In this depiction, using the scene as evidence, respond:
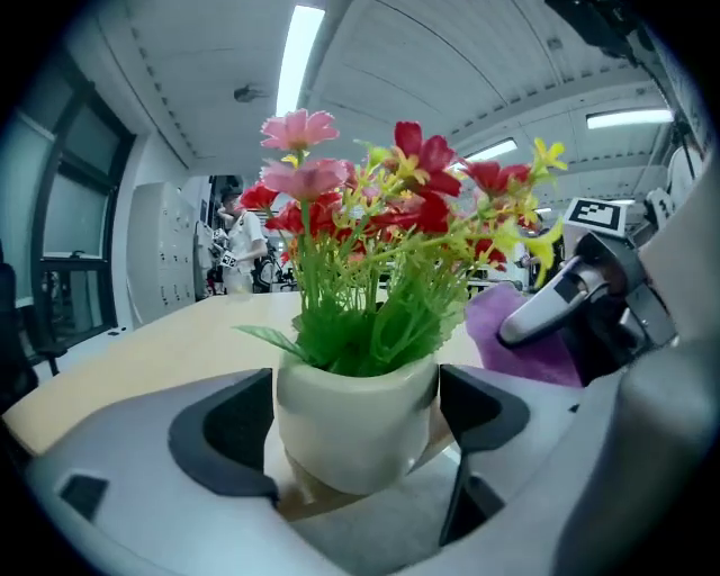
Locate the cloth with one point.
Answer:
(491, 320)

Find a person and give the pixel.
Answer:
[239,242]

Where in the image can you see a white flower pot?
(351, 426)

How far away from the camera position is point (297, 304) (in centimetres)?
64.9
